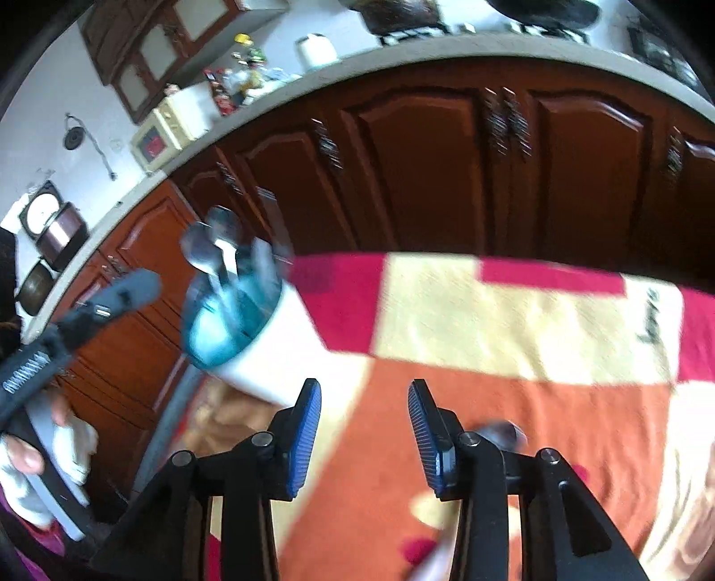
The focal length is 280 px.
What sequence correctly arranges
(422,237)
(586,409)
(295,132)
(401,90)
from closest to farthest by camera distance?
(586,409) → (401,90) → (295,132) → (422,237)

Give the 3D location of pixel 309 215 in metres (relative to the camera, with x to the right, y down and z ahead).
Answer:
(-0.158, -0.321, 0.812)

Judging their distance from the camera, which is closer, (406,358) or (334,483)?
(334,483)

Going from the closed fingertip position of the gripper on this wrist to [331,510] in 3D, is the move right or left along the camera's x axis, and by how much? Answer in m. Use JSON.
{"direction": "left", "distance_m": 0.027}

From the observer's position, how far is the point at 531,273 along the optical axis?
22.0cm

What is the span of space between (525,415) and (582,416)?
0.058 m

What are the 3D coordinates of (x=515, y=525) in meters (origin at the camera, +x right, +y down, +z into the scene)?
(0.122, 0.165, 0.145)

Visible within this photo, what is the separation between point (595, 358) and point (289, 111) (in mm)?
744

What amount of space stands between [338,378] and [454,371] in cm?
12.1

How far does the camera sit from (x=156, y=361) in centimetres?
91.7

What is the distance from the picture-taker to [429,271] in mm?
266

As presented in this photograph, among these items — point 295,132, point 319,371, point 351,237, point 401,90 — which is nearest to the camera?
point 319,371

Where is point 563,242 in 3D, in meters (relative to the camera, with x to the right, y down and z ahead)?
(0.513, -0.189, 0.539)

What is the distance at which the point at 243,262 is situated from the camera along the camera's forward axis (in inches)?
9.99

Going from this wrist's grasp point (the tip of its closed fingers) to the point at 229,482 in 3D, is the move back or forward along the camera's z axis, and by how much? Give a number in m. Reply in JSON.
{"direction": "back", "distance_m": 0.074}

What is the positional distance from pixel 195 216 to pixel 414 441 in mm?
1218

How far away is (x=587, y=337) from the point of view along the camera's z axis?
0.620ft

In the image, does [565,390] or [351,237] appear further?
[351,237]

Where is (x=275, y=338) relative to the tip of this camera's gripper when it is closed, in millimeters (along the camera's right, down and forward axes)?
(-67, -20, 76)

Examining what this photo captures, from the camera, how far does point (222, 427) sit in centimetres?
29.7

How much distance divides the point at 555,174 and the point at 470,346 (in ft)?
1.598

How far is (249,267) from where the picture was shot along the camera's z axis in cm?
25.7

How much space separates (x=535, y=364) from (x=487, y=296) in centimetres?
7.8

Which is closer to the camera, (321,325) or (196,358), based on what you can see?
(196,358)

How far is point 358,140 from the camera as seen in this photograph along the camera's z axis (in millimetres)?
547

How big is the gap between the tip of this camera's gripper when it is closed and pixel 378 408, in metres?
0.134

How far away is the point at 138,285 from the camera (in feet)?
0.367
